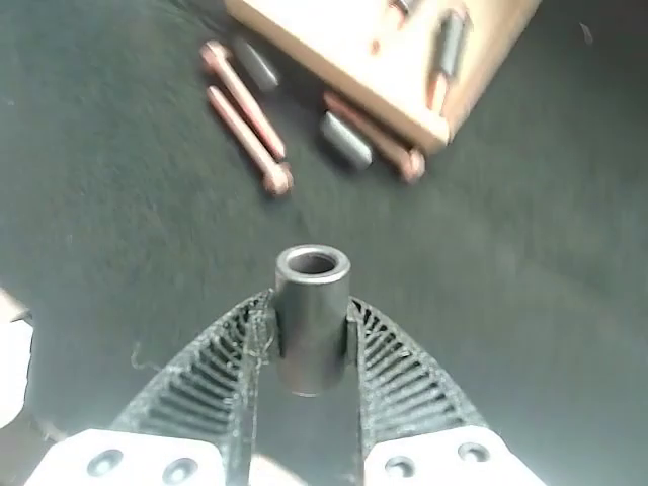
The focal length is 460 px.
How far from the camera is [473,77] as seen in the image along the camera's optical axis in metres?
0.31

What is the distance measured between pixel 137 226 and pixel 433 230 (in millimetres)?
194

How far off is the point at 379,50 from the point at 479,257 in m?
0.15

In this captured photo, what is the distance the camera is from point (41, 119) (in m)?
0.29

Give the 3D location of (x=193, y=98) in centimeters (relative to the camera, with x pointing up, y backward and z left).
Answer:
(9.0, -30.2, 8.3)

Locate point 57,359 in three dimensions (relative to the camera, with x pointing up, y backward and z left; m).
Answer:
(-0.077, -0.288, 0.164)

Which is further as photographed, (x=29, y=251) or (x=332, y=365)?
(x=29, y=251)

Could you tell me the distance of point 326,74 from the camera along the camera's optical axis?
295mm

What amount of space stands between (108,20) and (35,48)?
49 mm

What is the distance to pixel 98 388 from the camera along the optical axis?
0.29 m

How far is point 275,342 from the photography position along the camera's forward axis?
12.2cm

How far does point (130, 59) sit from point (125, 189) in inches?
3.35

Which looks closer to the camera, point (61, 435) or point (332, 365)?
point (332, 365)

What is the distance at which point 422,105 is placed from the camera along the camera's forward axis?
1.004ft

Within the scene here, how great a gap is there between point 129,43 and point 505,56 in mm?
252

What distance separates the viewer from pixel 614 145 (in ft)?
1.05

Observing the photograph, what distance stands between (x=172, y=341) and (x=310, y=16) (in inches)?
9.03

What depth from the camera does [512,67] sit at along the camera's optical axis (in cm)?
31.8

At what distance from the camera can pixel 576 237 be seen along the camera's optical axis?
0.32m

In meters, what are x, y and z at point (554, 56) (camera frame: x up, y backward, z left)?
(0.125, -0.320, -0.163)
